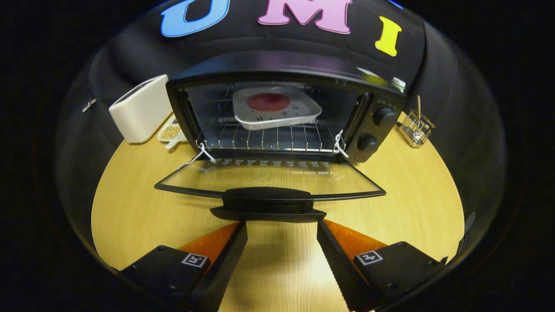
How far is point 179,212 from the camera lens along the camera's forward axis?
221mm

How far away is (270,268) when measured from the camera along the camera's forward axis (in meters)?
0.167

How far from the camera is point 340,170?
0.947ft

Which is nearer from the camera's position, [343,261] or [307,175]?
[343,261]

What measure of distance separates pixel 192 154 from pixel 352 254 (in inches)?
13.79

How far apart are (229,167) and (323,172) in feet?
0.590

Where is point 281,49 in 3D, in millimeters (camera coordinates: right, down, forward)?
(9, -473, 460)

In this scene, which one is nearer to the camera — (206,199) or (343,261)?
(343,261)

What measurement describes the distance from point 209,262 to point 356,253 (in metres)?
0.095

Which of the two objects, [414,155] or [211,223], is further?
[414,155]

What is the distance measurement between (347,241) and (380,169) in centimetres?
27.1

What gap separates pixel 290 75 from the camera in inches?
5.86

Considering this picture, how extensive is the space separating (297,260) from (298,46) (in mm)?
721

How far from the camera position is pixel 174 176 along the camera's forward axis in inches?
10.43

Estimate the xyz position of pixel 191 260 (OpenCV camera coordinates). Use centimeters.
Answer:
(-5.1, 6.9, 5.9)

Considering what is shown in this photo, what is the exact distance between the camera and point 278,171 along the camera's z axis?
284 millimetres

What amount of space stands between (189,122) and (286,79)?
0.157m

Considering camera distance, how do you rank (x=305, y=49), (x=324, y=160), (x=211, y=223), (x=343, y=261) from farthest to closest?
(x=305, y=49)
(x=324, y=160)
(x=211, y=223)
(x=343, y=261)

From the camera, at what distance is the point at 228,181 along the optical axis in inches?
10.55

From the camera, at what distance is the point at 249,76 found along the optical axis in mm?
149

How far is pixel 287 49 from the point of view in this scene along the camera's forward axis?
0.460 meters

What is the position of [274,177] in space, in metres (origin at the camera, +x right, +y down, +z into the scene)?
(-0.005, 0.044, 0.276)

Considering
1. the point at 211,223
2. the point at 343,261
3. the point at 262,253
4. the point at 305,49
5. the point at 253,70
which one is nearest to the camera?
the point at 343,261
